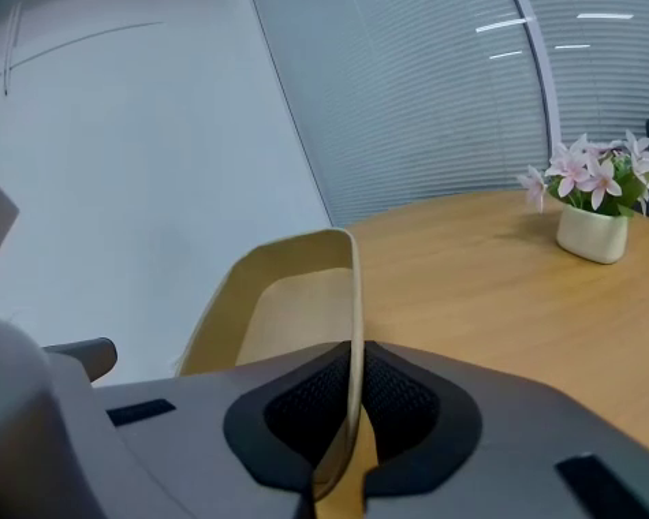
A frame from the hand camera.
- Next, the distance between the spot at pixel x=392, y=193 and the spot at pixel x=253, y=71.
(1) 47 cm (2) 10 cm (3) 22 cm (4) 99 cm
- (4)
- Next, the distance between the spot at pixel x=477, y=190 and the spot at pixel x=362, y=107.
(1) 31 cm (2) 54 cm
- (2)
- Next, the distance between the spot at pixel x=495, y=295 and the spot at pixel x=198, y=146.
(1) 119 cm (2) 60 cm
- (1)
- Estimate depth: the spot at pixel x=253, y=71.
(1) 29 cm (2) 84 cm (3) 49 cm
- (2)
- what depth is the spot at pixel x=392, y=193 at
(1) 358 cm (2) 170 cm (3) 80 cm
- (3)
- Depth to the spot at pixel x=373, y=183, please.
(1) 33 cm (2) 84 cm (3) 53 cm
- (2)
- From the camera's point of view, which is nearer: the spot at pixel x=495, y=295 or the spot at pixel x=477, y=190?
(1) the spot at pixel x=495, y=295 (2) the spot at pixel x=477, y=190
- (1)
- Which sits closer to the camera, the spot at pixel x=362, y=107 or the spot at pixel x=198, y=146, in this frame?
(1) the spot at pixel x=362, y=107 (2) the spot at pixel x=198, y=146
- (1)
